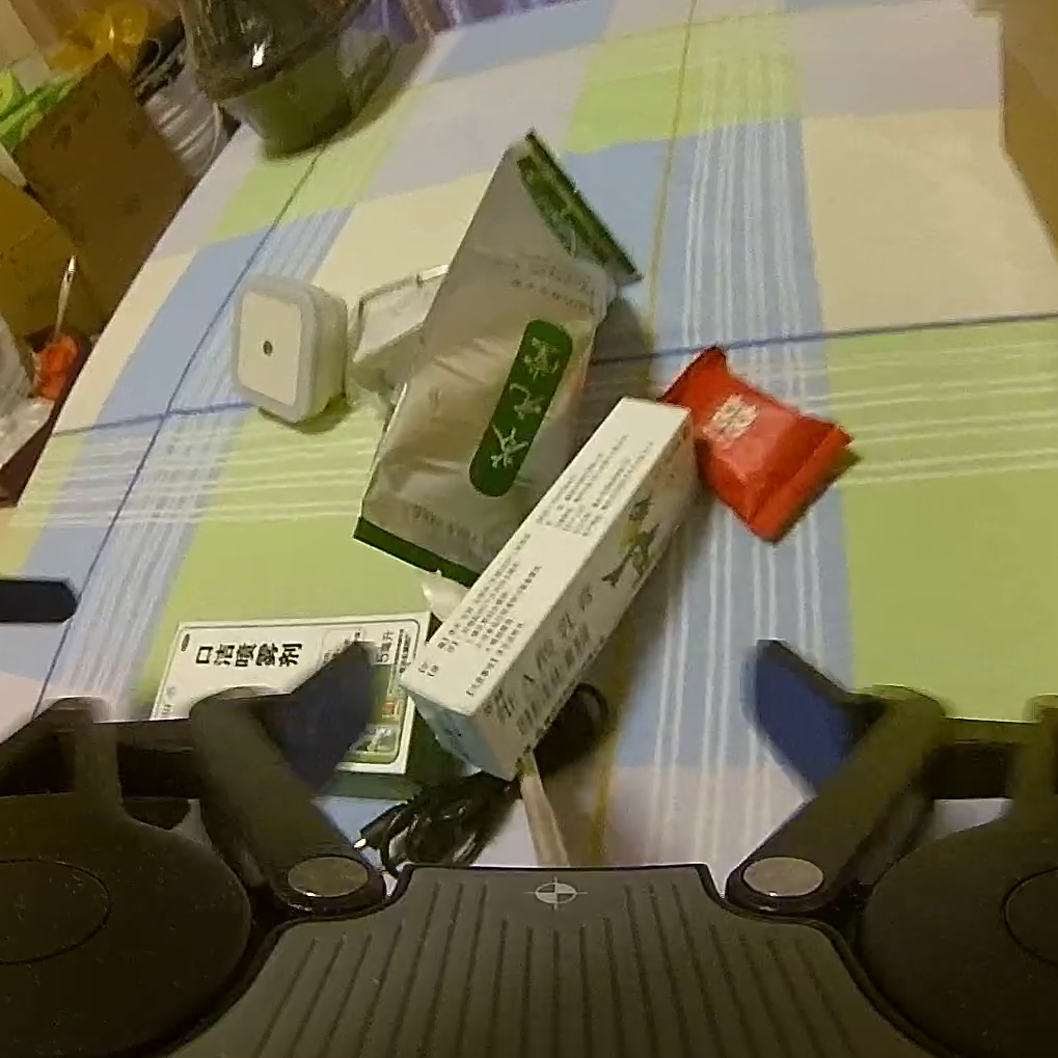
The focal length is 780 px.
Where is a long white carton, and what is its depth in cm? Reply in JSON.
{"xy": [567, 568], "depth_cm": 21.5}
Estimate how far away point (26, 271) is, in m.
1.022
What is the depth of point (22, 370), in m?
1.003
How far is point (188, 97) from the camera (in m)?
1.321
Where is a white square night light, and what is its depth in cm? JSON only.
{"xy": [280, 346], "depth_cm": 35.6}
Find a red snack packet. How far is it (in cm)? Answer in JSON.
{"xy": [753, 456], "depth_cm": 26.2}
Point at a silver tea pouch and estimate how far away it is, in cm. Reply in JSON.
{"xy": [494, 371], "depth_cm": 25.3}
